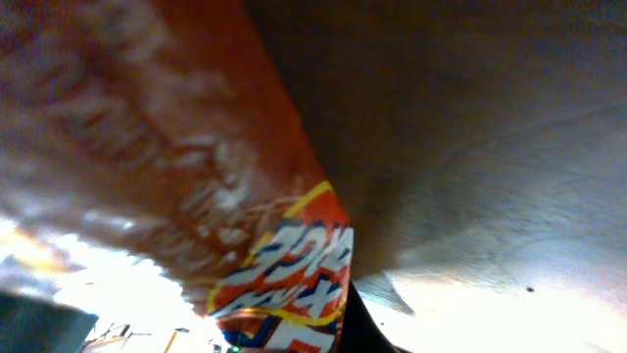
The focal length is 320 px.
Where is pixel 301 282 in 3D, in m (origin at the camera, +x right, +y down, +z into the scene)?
(-0.002, 0.021, 0.063)

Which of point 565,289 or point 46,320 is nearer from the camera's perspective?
point 565,289

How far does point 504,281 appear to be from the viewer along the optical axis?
0.205ft

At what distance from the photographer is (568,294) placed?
2.28 inches

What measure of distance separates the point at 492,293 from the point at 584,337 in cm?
2.5

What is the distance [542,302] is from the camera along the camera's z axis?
0.064 metres

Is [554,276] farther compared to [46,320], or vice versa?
[46,320]

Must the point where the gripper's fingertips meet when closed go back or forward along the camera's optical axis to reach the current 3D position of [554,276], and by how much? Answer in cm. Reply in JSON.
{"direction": "back", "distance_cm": 4.1}

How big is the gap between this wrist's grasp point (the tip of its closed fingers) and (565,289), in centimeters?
6.2

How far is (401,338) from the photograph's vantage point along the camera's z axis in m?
0.145

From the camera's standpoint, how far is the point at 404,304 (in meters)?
0.099

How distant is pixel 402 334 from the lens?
0.456 feet

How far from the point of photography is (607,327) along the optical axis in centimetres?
6.3

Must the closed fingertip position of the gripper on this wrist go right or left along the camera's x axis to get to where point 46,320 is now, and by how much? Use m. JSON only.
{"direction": "left", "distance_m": 0.153}

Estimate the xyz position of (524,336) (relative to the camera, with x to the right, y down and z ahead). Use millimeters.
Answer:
(58, 44, 85)

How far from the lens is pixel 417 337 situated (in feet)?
0.431

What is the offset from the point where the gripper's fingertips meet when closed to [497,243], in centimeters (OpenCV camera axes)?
(3.1, -2.4, -4.3)

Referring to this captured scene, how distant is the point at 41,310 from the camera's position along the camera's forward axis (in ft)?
0.600

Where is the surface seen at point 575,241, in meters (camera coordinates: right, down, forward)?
(0.038, 0.009, 0.045)

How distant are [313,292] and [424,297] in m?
0.039

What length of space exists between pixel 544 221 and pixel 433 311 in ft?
0.202
